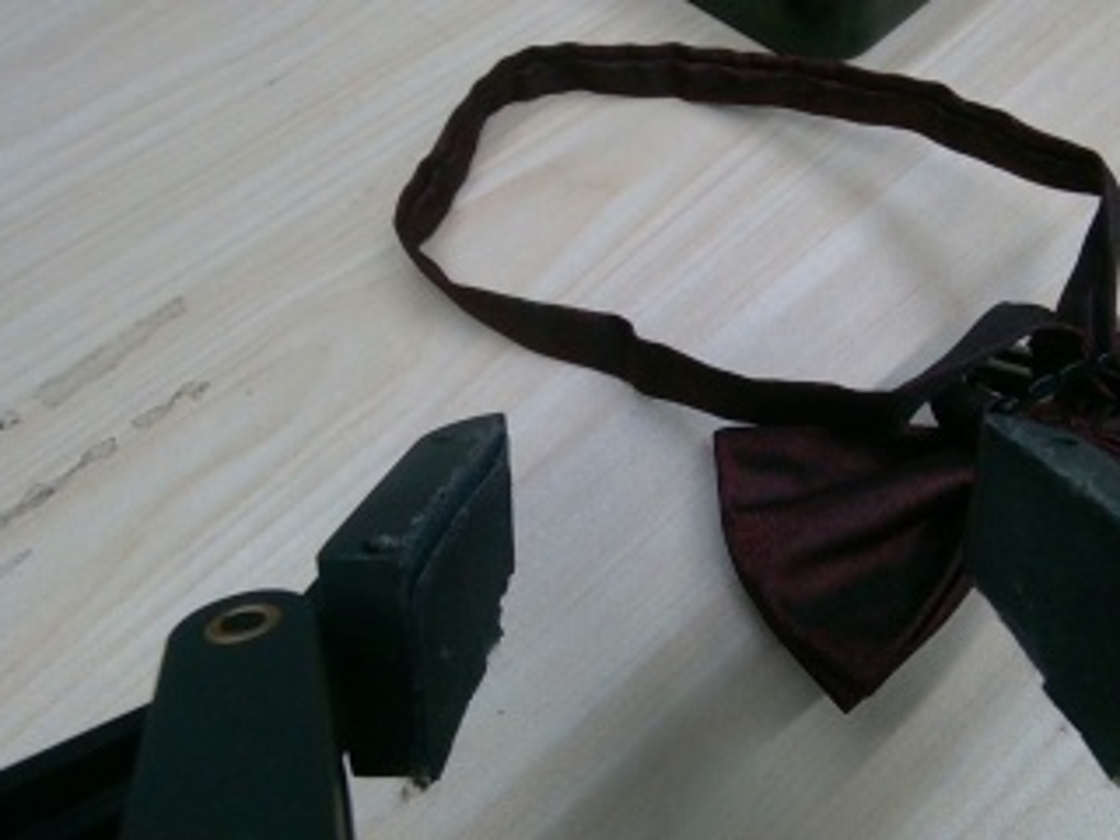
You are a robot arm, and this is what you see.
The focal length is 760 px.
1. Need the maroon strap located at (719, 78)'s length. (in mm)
156 mm
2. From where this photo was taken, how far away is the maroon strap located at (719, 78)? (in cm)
20.0 cm
